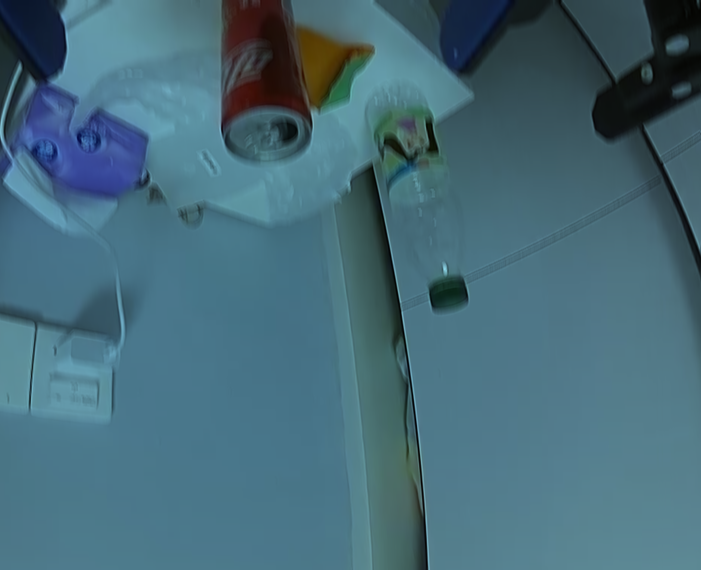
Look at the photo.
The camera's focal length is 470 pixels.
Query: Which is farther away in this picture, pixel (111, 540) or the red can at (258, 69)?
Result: Pixel (111, 540)
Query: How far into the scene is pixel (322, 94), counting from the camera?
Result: Roughly 39.7 cm
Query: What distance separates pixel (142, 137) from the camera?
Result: Roughly 41.6 cm
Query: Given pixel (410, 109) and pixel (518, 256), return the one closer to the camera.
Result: Pixel (410, 109)
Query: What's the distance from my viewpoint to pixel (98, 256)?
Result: Roughly 44.6 cm
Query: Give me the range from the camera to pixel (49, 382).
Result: Roughly 36.4 cm
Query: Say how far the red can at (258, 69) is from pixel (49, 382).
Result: Roughly 33.9 cm
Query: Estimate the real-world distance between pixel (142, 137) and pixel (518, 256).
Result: Roughly 45.4 cm
